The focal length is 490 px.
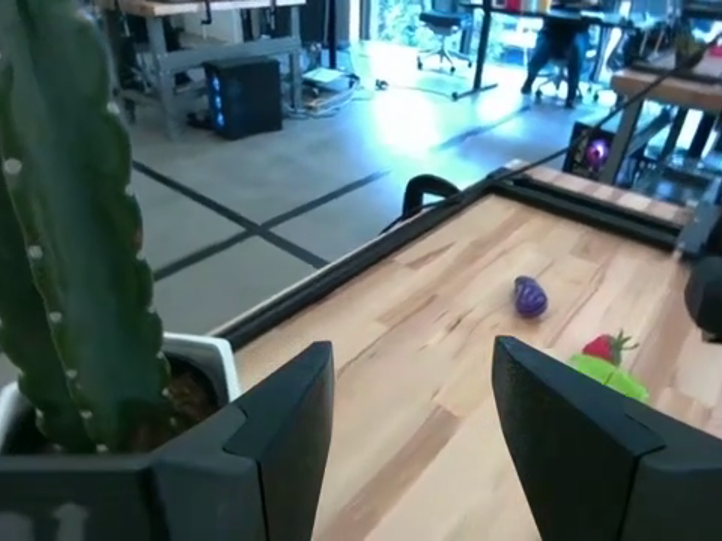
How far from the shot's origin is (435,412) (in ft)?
1.506

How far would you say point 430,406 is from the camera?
1.523 feet

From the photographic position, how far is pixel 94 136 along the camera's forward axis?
0.180 metres

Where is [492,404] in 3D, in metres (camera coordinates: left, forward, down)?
(-0.128, 0.470, 0.131)

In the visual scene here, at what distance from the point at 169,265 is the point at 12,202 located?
2148 millimetres

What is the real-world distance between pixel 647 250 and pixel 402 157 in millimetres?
2791

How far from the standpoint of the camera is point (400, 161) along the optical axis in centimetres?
336.2

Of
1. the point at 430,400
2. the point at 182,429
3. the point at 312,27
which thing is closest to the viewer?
the point at 182,429

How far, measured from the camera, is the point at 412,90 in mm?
4947

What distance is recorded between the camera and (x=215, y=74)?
3.323 m

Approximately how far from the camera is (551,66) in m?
4.576

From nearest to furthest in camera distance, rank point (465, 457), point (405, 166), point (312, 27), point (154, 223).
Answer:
point (465, 457) < point (154, 223) < point (405, 166) < point (312, 27)

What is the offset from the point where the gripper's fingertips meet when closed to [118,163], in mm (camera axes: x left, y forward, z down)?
(105, 78, -62)

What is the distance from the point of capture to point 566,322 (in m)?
0.581

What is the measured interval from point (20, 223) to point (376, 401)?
0.355 meters

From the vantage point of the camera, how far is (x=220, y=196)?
9.180 feet

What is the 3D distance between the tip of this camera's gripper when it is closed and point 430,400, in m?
0.382

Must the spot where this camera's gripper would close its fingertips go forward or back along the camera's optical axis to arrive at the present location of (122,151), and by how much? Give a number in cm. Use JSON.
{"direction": "forward", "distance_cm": 7.7}

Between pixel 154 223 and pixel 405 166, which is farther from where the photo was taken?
pixel 405 166

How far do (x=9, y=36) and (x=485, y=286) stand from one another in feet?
1.848

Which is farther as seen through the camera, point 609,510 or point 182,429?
point 182,429

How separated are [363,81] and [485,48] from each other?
1.232m

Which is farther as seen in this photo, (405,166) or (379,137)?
(379,137)

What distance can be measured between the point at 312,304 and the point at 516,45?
5102mm

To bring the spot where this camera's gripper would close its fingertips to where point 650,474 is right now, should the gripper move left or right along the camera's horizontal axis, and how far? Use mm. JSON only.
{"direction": "right", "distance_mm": 22}

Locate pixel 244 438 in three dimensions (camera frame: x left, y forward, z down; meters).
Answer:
(0.015, 0.063, 0.022)

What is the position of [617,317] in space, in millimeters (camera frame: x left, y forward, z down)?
(-317, 594, 59)
